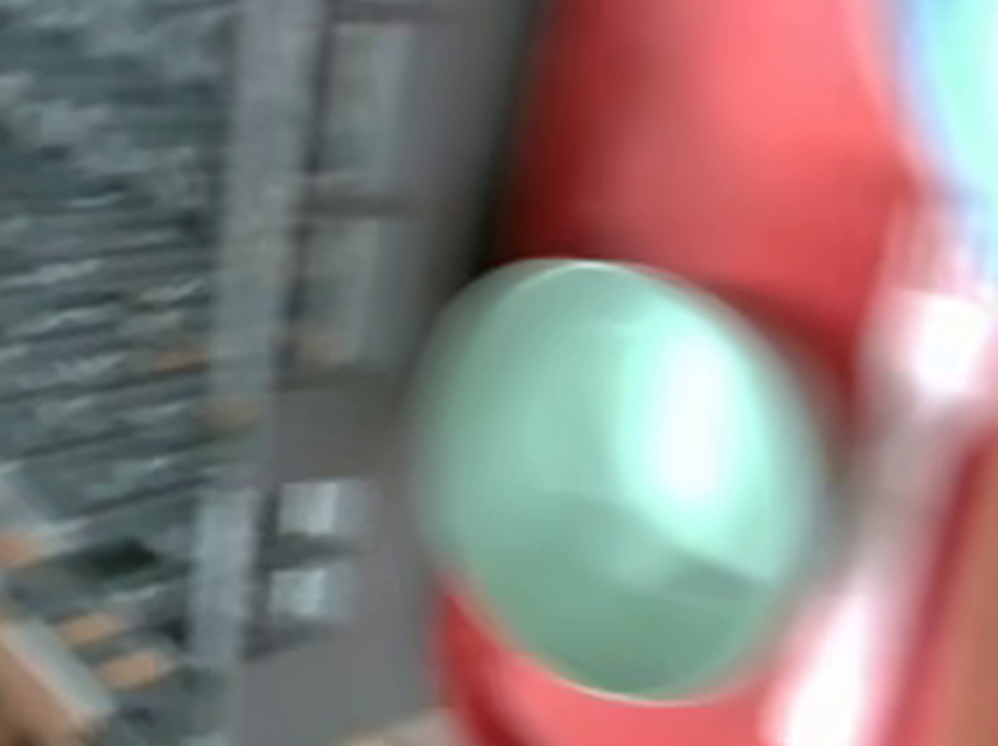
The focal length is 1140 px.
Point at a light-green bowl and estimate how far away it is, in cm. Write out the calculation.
Location: (625, 474)
Endpoints: (526, 651), (700, 291)
Apparent size = sqrt((700 - 526)^2 + (651 - 291)^2) = 400 px
Actual size ≈ 11.3 cm
Depth = focal length * actual size / apparent size = 1140 * 11.3 / 400 = 32.2 cm
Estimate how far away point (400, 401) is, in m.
0.355
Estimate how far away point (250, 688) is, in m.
0.370
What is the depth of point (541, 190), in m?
0.338
